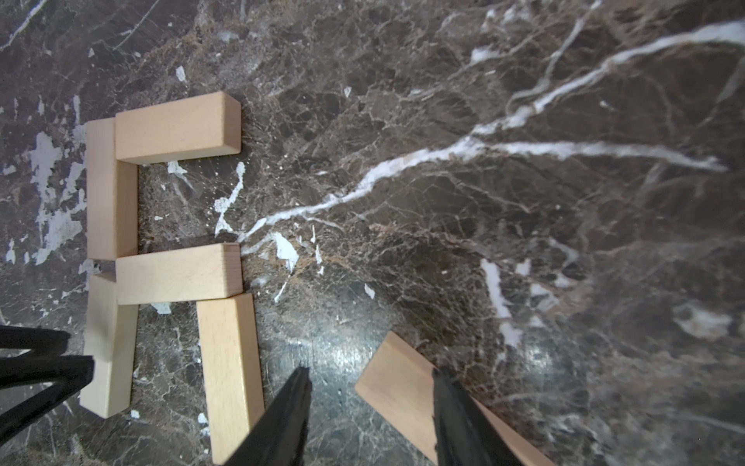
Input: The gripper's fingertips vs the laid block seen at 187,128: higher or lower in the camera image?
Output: lower
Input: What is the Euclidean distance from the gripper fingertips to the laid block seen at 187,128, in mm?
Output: 164
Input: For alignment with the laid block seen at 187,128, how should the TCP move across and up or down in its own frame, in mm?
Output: left 109; up 71
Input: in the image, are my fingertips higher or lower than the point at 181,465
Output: higher
